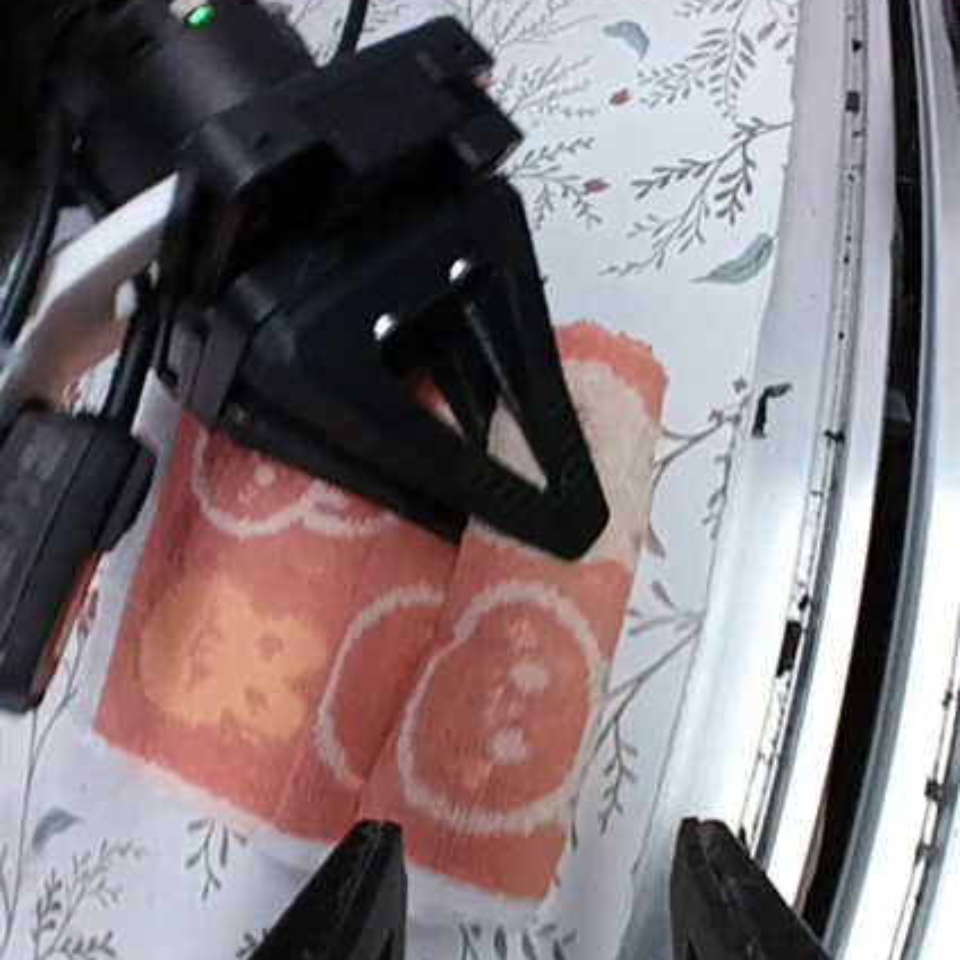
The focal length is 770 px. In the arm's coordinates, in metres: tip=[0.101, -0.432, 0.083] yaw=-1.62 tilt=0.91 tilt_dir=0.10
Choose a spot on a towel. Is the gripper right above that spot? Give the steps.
Towel: at (324, 666)
Where the gripper would land: (604, 836)
Gap right in the image ≈ -0.065 m
Gap up in the image ≈ 0.039 m
Image right, in the arm's axes = (cos(yaw), sin(yaw)) = (cos(-1.62), sin(-1.62)) = (-0.049, -0.999)
Image up, in the arm's axes = (-sin(yaw), cos(yaw)) = (0.999, -0.049)
Move = gap right * image right + gap up * image up = -0.065 * (-0.049, -0.999) + 0.039 * (0.999, -0.049) = (0.042, 0.063) m
New position = tip + move = (0.101, -0.432) + (0.042, 0.063) = (0.143, -0.369) m
Distance to move = sqrt(0.042^2 + 0.063^2) = 0.076 m
Lined up (within 0.02 m)? 0.076 >= 0.02, so no
